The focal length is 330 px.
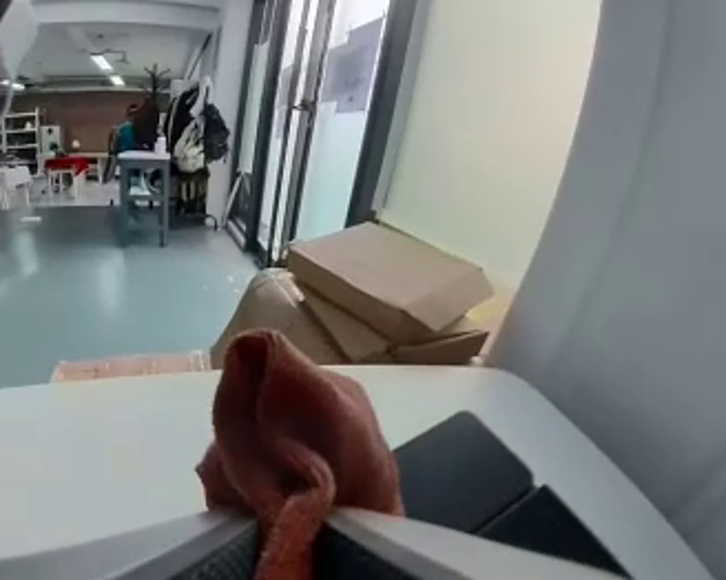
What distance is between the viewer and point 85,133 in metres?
3.460

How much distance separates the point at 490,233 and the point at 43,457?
3.283 feet

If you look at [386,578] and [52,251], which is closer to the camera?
[386,578]

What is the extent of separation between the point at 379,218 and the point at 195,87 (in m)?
2.810

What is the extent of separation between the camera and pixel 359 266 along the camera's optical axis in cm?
49.6

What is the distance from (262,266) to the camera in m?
2.459

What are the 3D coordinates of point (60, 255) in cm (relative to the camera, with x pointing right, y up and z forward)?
(-227.7, 35.4, 193.3)

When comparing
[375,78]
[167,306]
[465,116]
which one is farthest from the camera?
[167,306]

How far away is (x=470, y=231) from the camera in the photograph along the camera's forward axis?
3.251 ft

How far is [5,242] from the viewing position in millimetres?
1914

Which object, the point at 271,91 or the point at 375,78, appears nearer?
the point at 375,78

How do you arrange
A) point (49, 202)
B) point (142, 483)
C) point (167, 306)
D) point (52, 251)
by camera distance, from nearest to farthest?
point (142, 483) < point (167, 306) < point (52, 251) < point (49, 202)

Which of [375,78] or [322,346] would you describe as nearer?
[322,346]

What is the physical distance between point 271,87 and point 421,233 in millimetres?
1905

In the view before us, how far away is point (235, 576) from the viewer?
0.220 ft

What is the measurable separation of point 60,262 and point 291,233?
5.752ft

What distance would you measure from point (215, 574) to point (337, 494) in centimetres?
4.4

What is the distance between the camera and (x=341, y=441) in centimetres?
9.7

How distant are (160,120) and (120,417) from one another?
3774 millimetres

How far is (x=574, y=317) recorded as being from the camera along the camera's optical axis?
42.3cm

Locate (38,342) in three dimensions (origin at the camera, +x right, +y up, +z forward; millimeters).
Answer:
(-1539, -203, 1122)

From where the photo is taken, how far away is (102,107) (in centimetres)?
347.7

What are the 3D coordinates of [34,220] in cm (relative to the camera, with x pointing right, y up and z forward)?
(-334.4, 88.9, 246.5)
